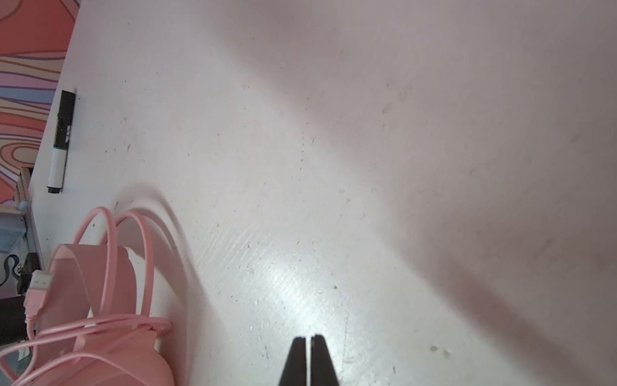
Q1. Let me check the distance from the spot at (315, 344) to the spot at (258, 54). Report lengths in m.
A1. About 0.185 m.

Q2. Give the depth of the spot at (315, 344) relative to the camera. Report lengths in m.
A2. About 0.086 m.

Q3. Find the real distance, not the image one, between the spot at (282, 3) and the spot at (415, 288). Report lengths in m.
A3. About 0.192 m.

